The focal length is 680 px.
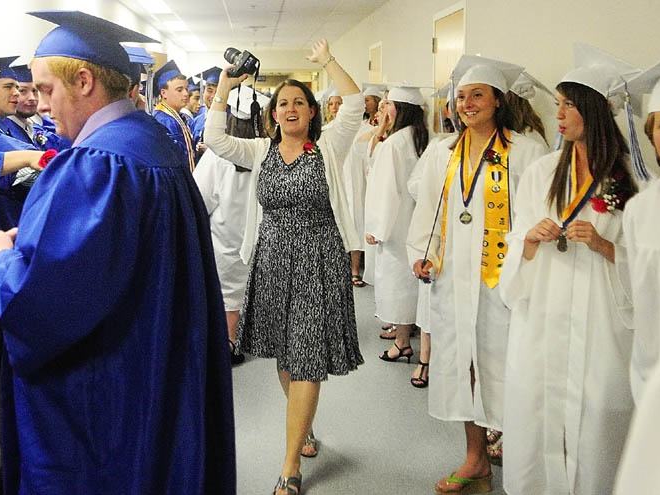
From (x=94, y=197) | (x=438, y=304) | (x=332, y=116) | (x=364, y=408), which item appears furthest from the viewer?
(x=332, y=116)

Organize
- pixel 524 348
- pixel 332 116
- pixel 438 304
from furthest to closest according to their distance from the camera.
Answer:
pixel 332 116 > pixel 438 304 > pixel 524 348

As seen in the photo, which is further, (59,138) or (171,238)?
(59,138)

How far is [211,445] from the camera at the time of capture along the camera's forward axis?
1.78 meters

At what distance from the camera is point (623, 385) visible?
2235 mm

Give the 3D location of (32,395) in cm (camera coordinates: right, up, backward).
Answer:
(-66, -33, -151)

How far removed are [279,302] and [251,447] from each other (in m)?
0.84

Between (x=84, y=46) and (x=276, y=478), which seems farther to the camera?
(x=276, y=478)

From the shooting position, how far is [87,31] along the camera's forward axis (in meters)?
1.58

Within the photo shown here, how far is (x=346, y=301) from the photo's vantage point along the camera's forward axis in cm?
277

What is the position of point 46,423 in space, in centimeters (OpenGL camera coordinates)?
(-63, -39, -151)

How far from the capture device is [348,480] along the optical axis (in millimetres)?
2871

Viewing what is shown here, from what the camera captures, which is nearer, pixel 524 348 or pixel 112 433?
pixel 112 433

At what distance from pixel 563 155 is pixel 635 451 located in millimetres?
1906

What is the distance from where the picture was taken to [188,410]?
1.59m

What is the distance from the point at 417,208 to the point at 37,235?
1.83 metres

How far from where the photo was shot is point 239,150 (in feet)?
9.40

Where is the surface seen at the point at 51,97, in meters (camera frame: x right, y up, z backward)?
(-0.65, 0.35, -1.58)

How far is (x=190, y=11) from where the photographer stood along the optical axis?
10756mm

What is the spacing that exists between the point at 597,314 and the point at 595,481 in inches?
21.8

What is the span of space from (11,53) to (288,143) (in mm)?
5077

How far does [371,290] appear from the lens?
244 inches

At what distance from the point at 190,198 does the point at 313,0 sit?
8.30 meters
